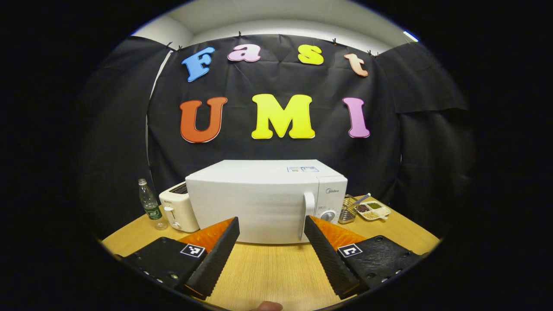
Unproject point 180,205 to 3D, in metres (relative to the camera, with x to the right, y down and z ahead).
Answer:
(-0.275, 0.161, 0.311)

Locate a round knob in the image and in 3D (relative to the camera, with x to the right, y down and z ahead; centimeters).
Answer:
[328, 215], at (12.8, 15.7, 28.3)

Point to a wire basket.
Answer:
(347,211)

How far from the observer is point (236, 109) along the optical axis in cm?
68.9

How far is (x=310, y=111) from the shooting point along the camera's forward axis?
0.714 meters

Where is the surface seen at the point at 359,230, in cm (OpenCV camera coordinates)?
(29.5, 29.0, 35.2)

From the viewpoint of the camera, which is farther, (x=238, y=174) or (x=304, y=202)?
(x=238, y=174)

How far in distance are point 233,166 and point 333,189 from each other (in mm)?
308

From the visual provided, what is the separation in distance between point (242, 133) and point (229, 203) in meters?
0.494

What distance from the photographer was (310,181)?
0.912ft

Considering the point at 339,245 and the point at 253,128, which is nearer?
the point at 339,245

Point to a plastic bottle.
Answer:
[150, 205]

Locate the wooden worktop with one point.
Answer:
(271, 272)

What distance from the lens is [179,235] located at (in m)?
0.302

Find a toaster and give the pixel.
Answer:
(179,209)

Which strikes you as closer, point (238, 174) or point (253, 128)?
point (238, 174)

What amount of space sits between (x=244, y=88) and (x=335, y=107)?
1.770ft

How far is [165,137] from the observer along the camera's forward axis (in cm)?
62.9

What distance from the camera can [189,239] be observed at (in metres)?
0.080

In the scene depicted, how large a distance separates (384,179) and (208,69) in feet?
4.689

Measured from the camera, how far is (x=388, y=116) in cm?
69.7

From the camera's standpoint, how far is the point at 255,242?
1.020 ft
